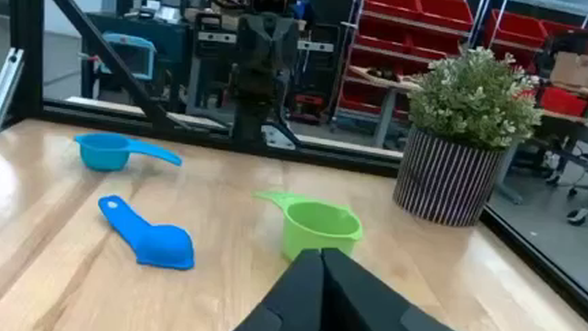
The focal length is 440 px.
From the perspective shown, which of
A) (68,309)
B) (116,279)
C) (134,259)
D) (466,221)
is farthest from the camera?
(466,221)

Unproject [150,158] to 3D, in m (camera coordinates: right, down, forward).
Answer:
(-0.213, -0.010, 0.644)

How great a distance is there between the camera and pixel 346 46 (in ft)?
15.037

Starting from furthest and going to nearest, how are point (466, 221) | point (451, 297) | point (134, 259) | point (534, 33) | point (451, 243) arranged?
point (534, 33), point (466, 221), point (451, 243), point (451, 297), point (134, 259)

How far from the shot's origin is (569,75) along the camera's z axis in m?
3.654

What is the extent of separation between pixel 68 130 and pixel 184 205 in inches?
11.95

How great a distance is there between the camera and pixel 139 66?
268.6 centimetres

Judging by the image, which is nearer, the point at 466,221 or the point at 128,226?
the point at 128,226

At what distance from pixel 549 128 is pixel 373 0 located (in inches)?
81.02

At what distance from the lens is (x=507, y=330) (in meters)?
0.414

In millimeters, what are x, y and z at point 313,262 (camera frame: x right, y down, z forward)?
(4, 21, 94)

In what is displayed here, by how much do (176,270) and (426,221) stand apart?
377 millimetres

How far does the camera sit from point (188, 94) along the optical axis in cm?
285.6

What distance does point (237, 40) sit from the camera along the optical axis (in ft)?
1.797

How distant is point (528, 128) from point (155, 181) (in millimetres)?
494

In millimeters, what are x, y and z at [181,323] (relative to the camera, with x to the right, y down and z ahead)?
(-87, 123, 332)

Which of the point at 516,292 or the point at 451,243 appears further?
the point at 451,243

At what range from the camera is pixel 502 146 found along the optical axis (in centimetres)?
57.8

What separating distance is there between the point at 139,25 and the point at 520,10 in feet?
12.724

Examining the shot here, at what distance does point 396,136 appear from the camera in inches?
172.71

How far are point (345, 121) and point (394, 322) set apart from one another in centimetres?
464.6

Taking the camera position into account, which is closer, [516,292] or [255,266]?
[255,266]

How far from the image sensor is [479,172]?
0.597m
